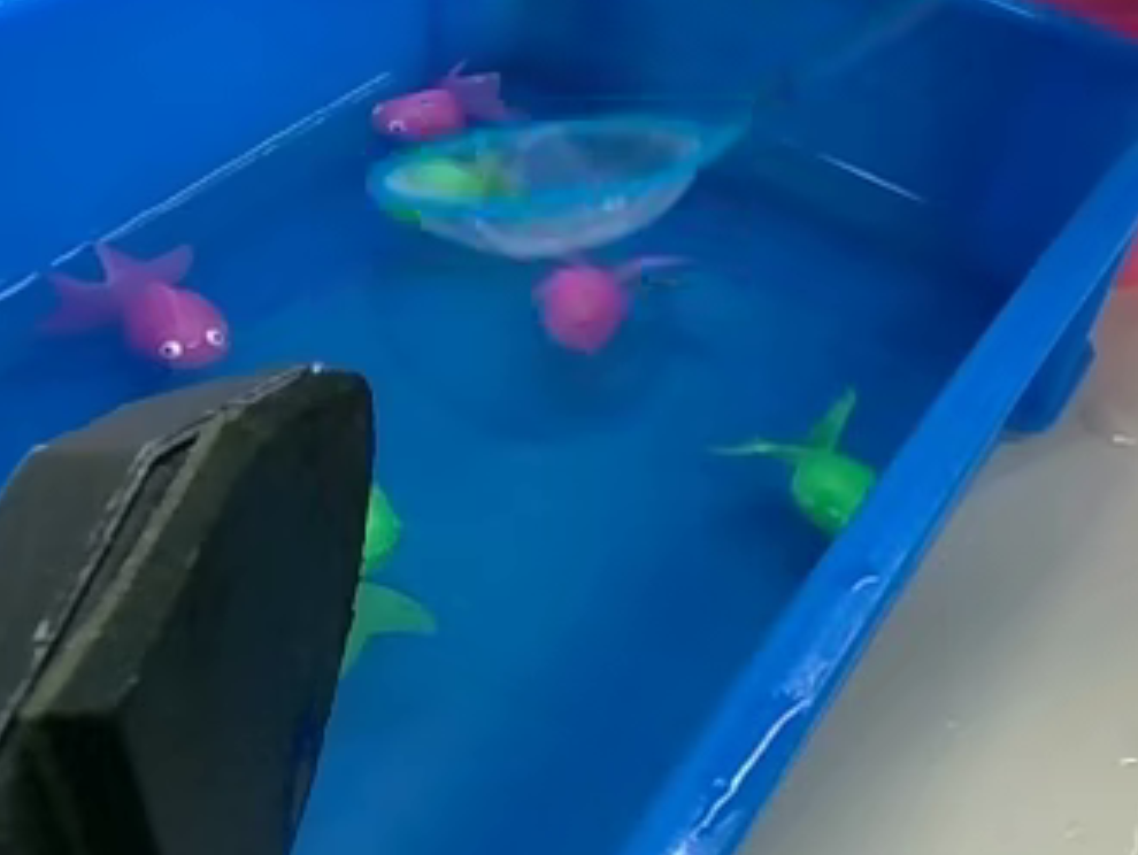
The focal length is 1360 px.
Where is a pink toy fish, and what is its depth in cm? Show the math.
Pixel: (174, 329)
Edge pixels: (61, 304), (219, 311)
Apparent span = sqrt((219 - 61)^2 + (311 - 304)^2) = 158 px
True span ≈ 2.9 cm
Distance = focal length * true span / apparent span = 1360 * 2.9 / 158 = 25.0 cm
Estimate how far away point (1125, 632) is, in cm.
27.1
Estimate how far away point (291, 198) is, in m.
0.31
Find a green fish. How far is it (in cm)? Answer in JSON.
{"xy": [815, 487], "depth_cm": 26.0}
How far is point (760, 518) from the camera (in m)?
0.26
